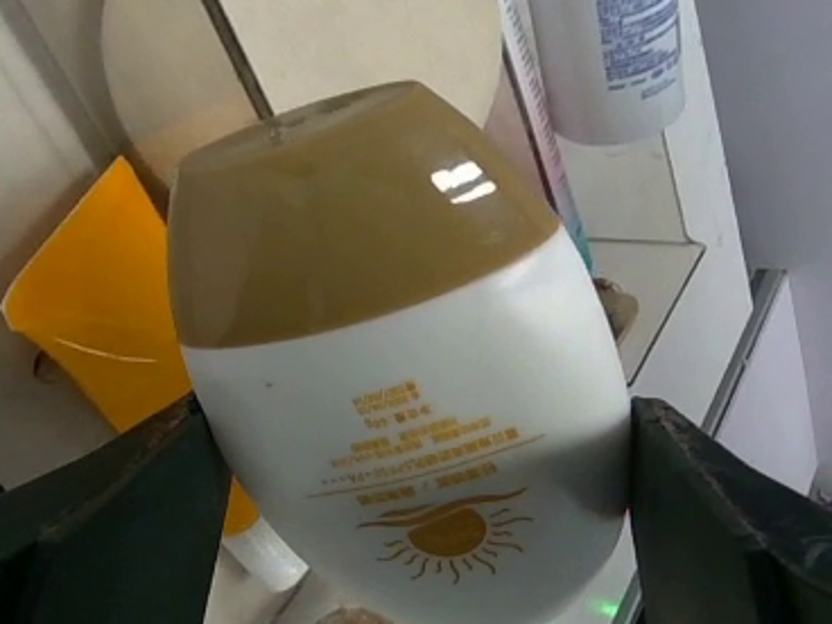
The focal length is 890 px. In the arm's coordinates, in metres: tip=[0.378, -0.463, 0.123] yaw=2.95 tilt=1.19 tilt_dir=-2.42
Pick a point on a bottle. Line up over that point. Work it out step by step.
Bottle: at (399, 349)
Going straight down, the gripper lands at: (138, 379)
Gap right in the picture: about -0.028 m (as if seen from straight overhead; perspective puts the point's pixel right of the landing spot)
Gap up in the picture: about 0.015 m
Picture right, in the arm's axes = (cos(yaw), sin(yaw)) = (cos(2.95), sin(2.95)) = (-0.982, 0.190)
Picture up, in the arm's axes = (-sin(yaw), cos(yaw)) = (-0.190, -0.982)
Move = gap right * picture right + gap up * picture up = -0.028 * (-0.982, 0.190) + 0.015 * (-0.190, -0.982) = (0.025, -0.020) m
Target = tip + move = (0.378, -0.463) + (0.025, -0.020) = (0.403, -0.483) m
Distance to move = sqrt(0.025^2 + (-0.020)^2) = 0.032 m
Lined up to begin with (within 0.02 m)? 0.032 >= 0.02, so no
